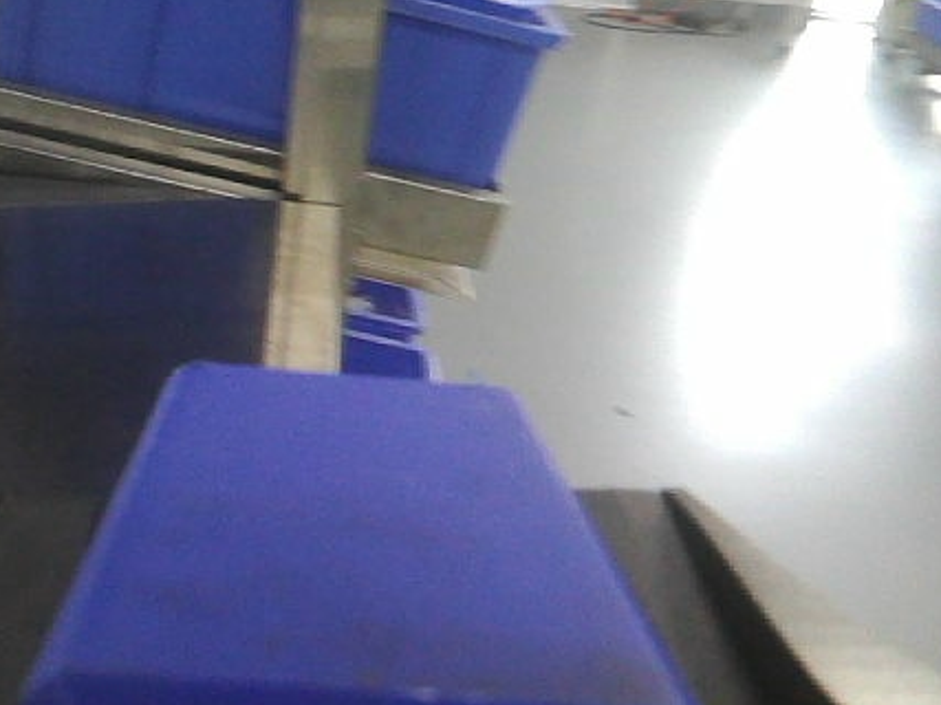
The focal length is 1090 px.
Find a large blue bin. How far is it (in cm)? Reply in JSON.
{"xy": [351, 620], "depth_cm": 7.2}
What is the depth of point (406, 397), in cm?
10.8
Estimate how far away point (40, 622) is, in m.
0.089
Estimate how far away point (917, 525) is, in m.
1.761
